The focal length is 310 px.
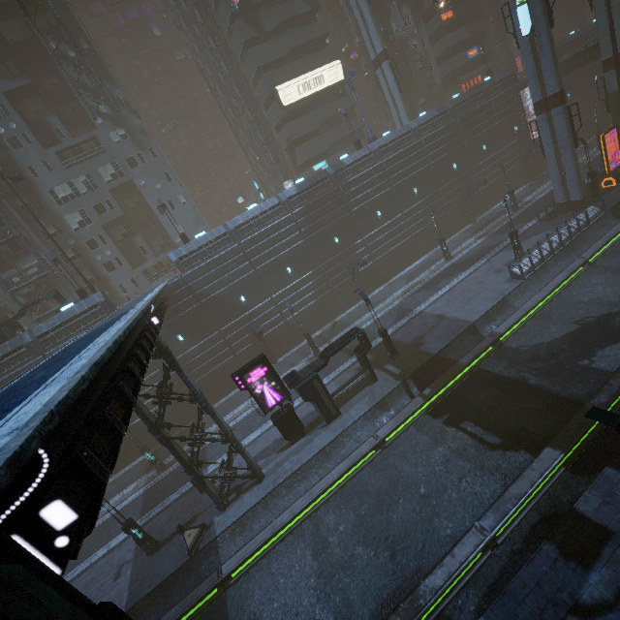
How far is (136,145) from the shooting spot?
121 ft

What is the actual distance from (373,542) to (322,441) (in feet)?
19.7

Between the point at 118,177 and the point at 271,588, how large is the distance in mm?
41857

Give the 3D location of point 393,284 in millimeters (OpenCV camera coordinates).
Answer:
(9292, -2847, 34375)

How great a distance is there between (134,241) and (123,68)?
39802 mm

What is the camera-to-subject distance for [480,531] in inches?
442

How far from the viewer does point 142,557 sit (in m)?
17.5

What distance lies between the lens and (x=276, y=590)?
44.6 feet

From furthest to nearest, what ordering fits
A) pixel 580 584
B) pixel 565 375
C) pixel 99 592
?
pixel 99 592
pixel 565 375
pixel 580 584

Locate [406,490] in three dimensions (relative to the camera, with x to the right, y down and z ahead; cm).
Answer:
(455, 852, 1462)

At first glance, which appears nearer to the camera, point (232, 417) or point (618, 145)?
point (232, 417)

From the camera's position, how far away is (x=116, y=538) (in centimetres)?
2006

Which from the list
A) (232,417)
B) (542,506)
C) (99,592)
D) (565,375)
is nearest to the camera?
(542,506)

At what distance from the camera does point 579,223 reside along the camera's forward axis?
24469 millimetres

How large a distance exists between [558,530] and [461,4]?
65130mm

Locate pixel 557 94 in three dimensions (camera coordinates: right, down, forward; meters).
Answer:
(19.56, -17.04, 24.50)

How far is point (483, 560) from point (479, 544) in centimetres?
58

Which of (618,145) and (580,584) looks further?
(618,145)

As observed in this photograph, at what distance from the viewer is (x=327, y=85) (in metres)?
41.8

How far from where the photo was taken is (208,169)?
6178 cm

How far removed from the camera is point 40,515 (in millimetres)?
3469

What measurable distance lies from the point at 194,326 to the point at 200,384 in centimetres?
548

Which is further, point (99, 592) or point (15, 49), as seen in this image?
point (15, 49)
